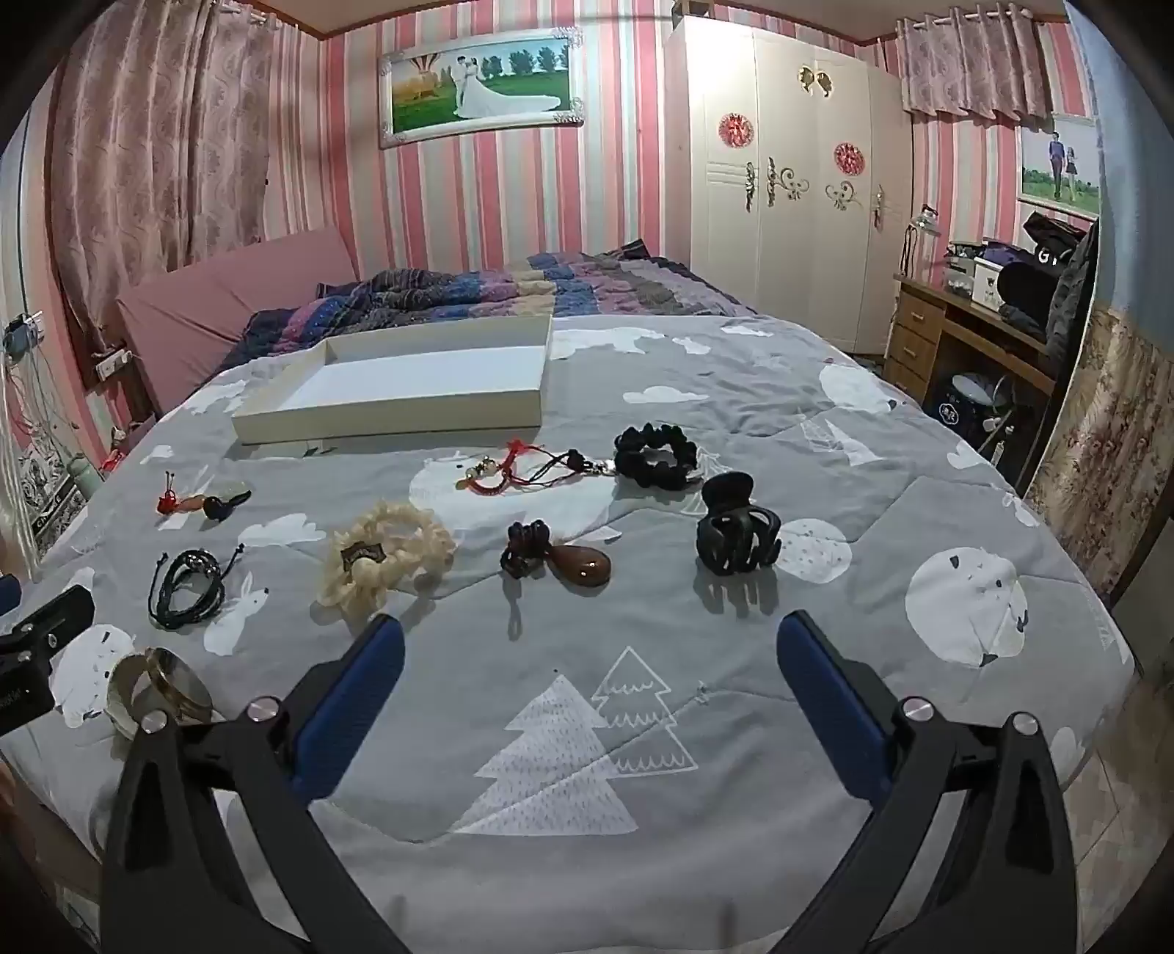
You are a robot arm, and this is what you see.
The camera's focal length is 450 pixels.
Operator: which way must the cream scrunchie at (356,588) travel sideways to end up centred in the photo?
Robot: right
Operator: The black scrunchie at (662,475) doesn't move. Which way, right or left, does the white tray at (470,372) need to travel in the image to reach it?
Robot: right
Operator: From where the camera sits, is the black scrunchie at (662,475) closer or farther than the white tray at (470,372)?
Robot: closer
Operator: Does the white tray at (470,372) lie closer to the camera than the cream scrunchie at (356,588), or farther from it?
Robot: farther
